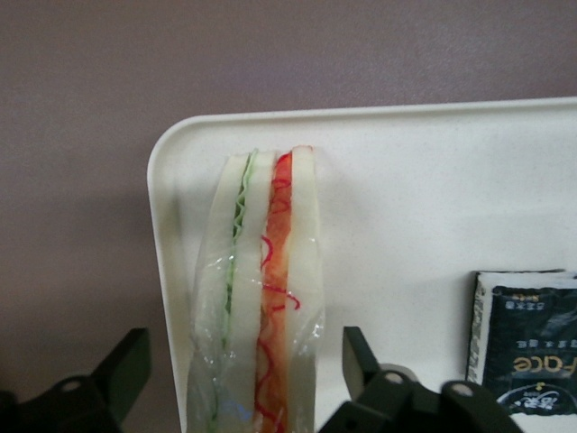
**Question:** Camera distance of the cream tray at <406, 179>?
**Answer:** The cream tray at <406, 179> sits about 19.2 centimetres away.

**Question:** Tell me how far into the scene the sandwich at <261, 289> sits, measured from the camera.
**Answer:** Close to 13.7 centimetres.

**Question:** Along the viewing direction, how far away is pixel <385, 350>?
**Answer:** 21.4 centimetres, roughly.

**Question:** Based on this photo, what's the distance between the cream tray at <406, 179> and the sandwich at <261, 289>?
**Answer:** Roughly 10.5 centimetres.

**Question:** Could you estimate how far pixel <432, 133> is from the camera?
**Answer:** Approximately 18.6 centimetres.

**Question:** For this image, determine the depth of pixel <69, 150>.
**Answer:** Somewhere near 20.4 centimetres.

